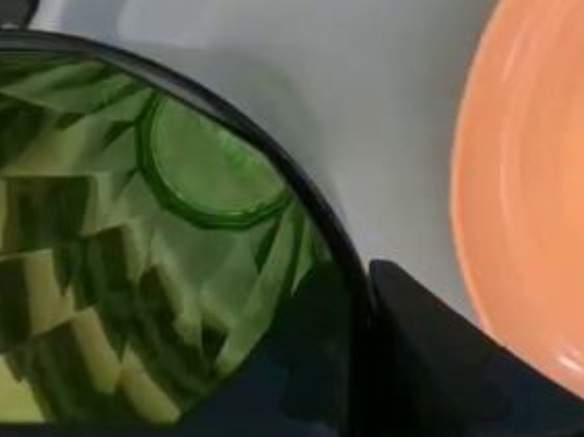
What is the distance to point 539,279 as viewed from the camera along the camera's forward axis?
0.257 metres

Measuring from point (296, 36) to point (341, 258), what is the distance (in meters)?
0.166

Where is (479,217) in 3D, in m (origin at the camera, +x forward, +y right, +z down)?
(0.244, 0.068, -0.001)

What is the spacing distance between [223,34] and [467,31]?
0.091 m

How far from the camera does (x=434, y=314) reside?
0.280 ft

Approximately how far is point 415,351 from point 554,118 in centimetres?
18.9

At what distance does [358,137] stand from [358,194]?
0.077 ft

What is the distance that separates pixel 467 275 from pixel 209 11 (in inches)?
5.41

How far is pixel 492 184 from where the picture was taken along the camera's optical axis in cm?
24.3

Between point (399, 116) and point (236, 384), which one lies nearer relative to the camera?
point (236, 384)

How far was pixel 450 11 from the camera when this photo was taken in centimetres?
23.6

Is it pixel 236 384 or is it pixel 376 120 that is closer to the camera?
pixel 236 384

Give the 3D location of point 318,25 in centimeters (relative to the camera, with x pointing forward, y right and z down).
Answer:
(24.5, 1.0, -7.2)

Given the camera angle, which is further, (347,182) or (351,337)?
(347,182)

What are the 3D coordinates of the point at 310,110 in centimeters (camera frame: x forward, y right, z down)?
(25.7, 0.7, -4.2)

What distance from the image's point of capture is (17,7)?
236 millimetres

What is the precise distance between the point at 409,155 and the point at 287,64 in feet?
0.191

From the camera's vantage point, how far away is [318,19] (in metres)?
0.245

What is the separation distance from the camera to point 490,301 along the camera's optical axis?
0.249 meters

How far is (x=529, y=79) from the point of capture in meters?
0.231

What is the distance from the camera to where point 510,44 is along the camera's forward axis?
22.2cm
